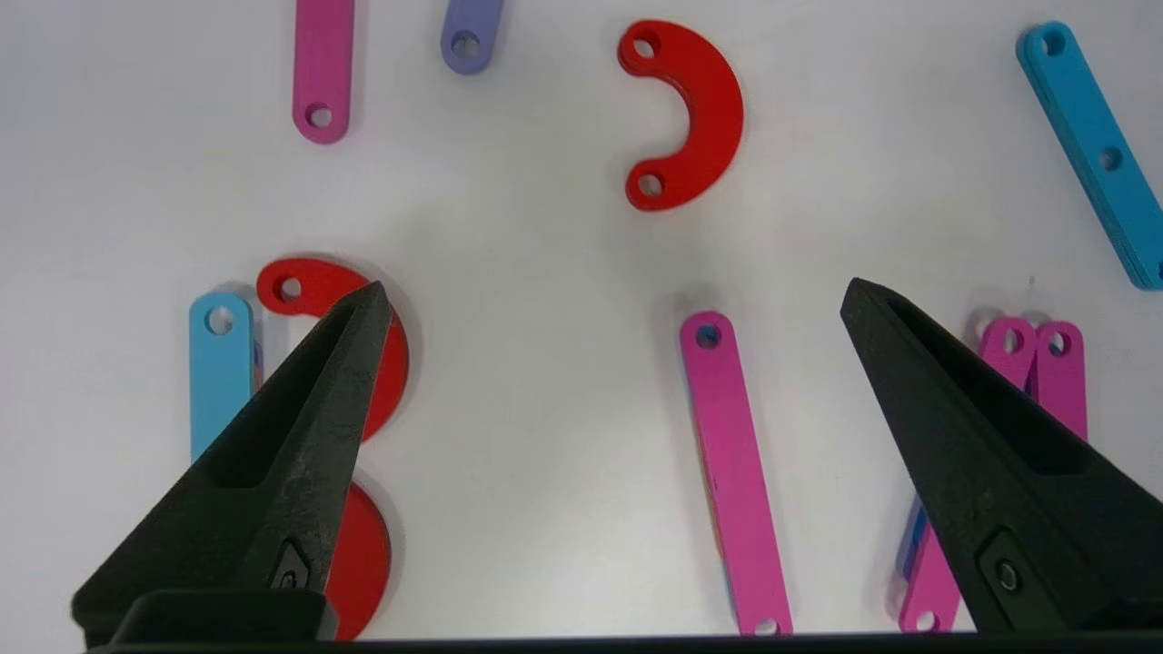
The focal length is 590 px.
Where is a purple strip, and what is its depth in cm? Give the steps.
Location: (472, 33)
Endpoints: (443, 28), (495, 40)
Size in the image = √((495 - 443)² + (40 - 28)²) = 53 px
Physical size ≈ 1.9 cm
Depth = focal length · physical size / size in the image = 590 · 1.9 / 53 = 21.2 cm
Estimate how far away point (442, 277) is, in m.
0.213
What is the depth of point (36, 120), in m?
0.201
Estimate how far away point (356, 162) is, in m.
0.210
